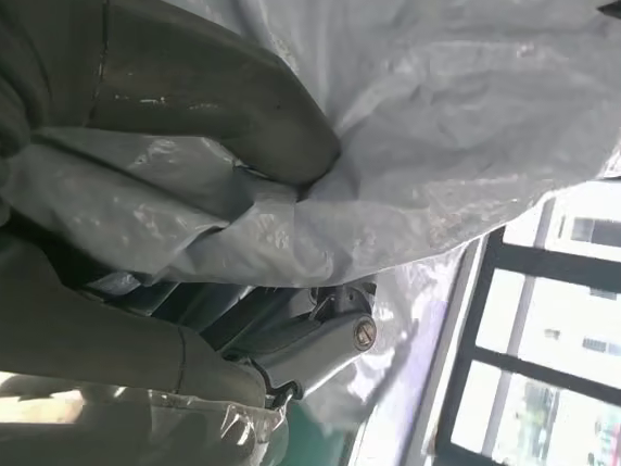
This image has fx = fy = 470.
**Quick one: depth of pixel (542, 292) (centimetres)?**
Around 231.8 cm.

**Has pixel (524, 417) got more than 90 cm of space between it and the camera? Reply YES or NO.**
YES.

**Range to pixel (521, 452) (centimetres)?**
Around 213.7 cm.

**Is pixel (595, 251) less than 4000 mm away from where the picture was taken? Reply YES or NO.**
YES.

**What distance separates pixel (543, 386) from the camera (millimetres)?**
Around 2176 mm.

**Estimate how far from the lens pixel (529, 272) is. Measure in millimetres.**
Around 2391 mm.

